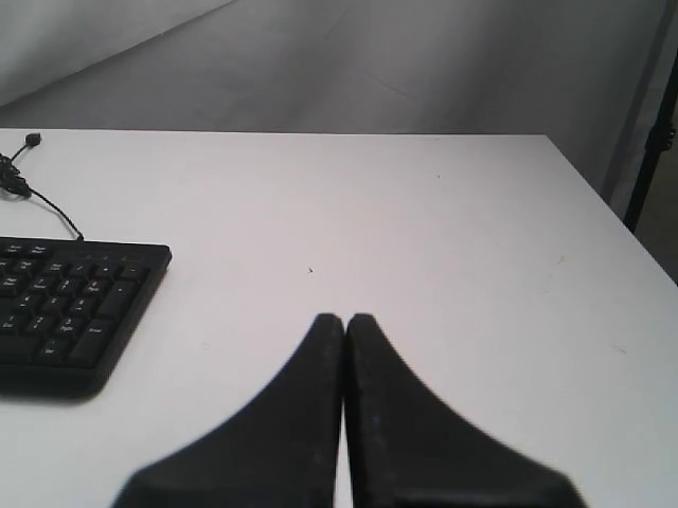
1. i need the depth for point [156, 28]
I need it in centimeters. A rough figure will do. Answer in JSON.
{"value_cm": 83}
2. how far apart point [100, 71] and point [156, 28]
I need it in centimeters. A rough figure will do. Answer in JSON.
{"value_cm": 12}
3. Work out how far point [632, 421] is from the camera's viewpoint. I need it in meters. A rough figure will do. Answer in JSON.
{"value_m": 0.32}
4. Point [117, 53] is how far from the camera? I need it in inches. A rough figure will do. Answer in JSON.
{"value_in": 33}
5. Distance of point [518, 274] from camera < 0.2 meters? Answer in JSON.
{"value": false}
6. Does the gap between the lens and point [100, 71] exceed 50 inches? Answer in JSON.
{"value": false}
